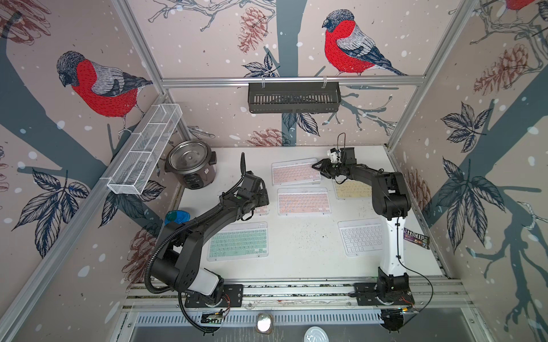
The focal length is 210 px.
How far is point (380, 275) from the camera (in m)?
0.69
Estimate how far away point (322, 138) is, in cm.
123.0
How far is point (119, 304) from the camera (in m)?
0.71
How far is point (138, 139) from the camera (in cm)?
77.0
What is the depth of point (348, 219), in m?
0.94
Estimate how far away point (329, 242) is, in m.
0.87
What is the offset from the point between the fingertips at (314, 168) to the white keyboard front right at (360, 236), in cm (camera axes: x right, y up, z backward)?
16.3, -28.8, 19.4
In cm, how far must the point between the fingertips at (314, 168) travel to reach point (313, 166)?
3.1
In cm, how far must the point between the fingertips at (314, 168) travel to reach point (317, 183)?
7.7
